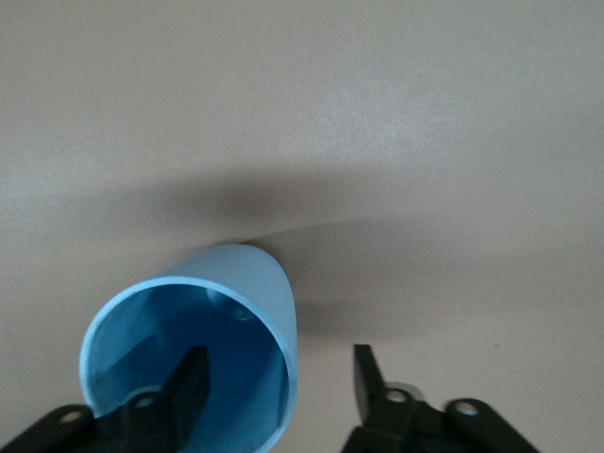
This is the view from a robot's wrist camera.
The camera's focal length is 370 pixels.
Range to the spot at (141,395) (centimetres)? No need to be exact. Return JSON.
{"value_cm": 11}
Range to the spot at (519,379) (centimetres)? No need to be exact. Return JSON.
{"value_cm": 23}
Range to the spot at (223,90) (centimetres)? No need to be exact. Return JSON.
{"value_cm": 21}
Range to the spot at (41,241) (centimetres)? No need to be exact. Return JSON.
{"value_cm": 23}
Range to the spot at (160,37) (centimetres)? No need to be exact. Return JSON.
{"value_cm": 20}
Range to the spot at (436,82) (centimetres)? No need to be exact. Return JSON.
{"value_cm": 20}
